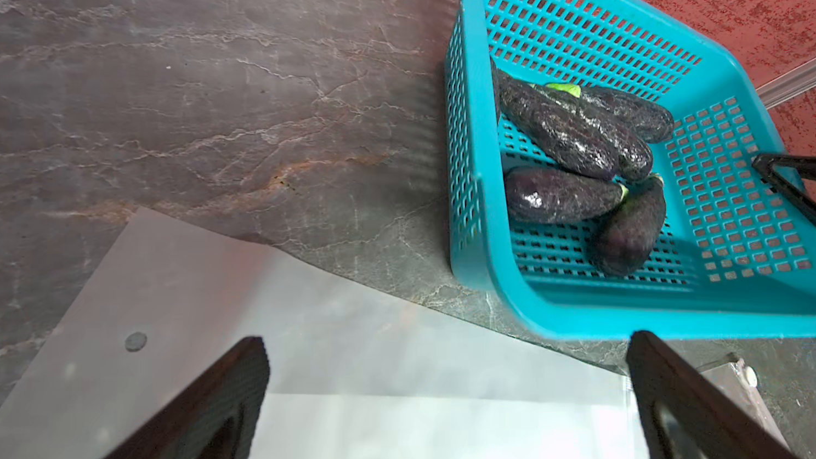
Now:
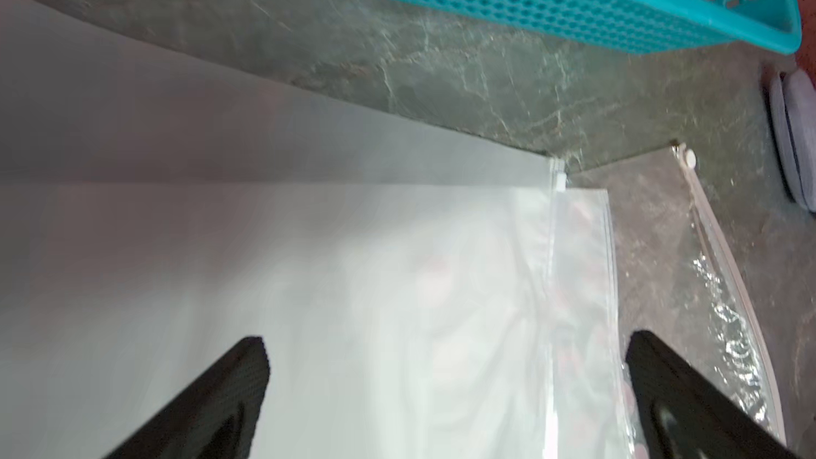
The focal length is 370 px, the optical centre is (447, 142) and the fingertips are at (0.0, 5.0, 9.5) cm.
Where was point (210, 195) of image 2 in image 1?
[364, 407]
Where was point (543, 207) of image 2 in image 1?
[620, 425]
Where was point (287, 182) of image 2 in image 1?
[417, 396]
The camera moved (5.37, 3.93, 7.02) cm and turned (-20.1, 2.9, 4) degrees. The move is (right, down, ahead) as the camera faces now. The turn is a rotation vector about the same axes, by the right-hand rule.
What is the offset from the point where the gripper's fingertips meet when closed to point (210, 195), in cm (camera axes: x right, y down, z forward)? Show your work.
Match in image 1: (364, 407)
Lens distortion: small
With the camera's turn undone = (364, 407) rotated by (20.1, -2.9, -4) degrees = (371, 251)
Shift in x = 371 - 210 = 161 px
Pixels from centre = 371 - 447 = -76 px
Depth = (focal length * move right - pixels from centre * move ahead) / shift = (370 * 5.37 - (-76) * 7.02) / 161 = (1986.9 - (-533.52)) / 161 = 2520.42 / 161 = 15.7 cm
Right of the camera ~ -10.1 cm
Down from the camera ~ 2.1 cm
From the fingertips = (right, down, depth) - fingertips = (-10.1, 2.1, 15.7) - (0.0, 5.0, 9.5) = (-10.1, -2.9, 6.2) cm
Between the fingers? no
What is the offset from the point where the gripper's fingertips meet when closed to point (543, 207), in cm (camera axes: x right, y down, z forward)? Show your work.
Match in image 1: (620, 425)
Lens distortion: small
With the camera's turn undone = (620, 425) rotated by (20.1, -2.9, -4) degrees = (583, 245)
Shift in x = 583 - 543 = 40 px
Pixels from centre = 583 - 447 = 136 px
Depth = (focal length * move right - pixels from centre * move ahead) / shift = (370 * 5.37 - 136 * 7.02) / 40 = (1986.9 - 954.72) / 40 = 1032.18 / 40 = 25.8 cm
Right of the camera ~ 6.7 cm
Down from the camera ~ 4.2 cm
From the fingertips = (right, down, depth) - fingertips = (6.7, 4.2, 25.8) - (0.0, 5.0, 9.5) = (6.7, -0.8, 16.3) cm
Between the fingers? no
